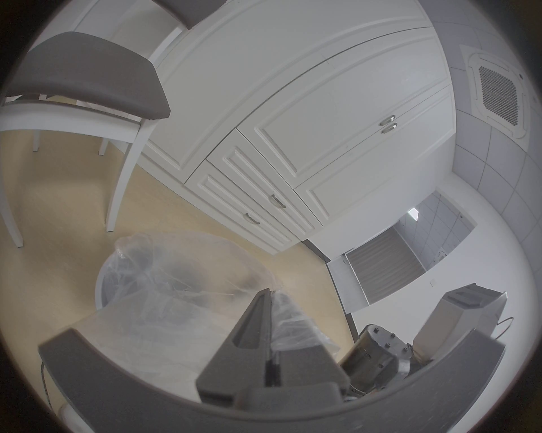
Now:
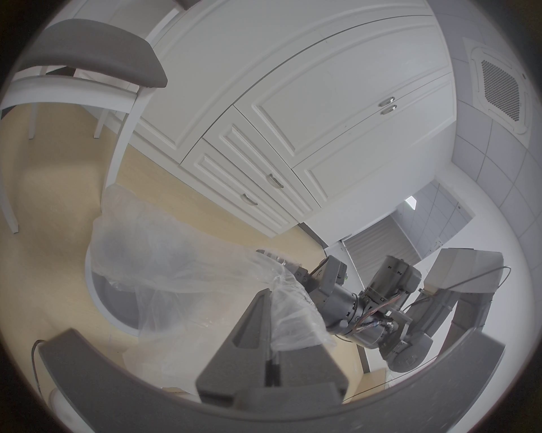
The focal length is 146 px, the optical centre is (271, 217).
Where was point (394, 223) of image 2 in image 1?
[397, 234]
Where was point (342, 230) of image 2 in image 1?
[344, 245]
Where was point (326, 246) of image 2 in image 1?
[328, 260]
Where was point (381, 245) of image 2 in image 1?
[384, 257]
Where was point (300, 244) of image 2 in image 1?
[302, 260]
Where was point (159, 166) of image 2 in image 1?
[163, 184]
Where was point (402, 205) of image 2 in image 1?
[405, 216]
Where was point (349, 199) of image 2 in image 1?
[351, 214]
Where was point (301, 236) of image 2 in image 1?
[304, 252]
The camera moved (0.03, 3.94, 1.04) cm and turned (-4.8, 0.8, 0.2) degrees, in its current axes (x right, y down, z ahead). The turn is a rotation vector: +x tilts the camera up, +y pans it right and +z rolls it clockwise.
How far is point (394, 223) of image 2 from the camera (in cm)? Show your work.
Same point in image 1: (397, 234)
Lens distortion: too large to triangulate
Estimated depth ≈ 540.6 cm
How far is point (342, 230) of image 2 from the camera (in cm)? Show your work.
Same point in image 1: (344, 245)
Lens distortion: too large to triangulate
Estimated depth ≈ 223.3 cm
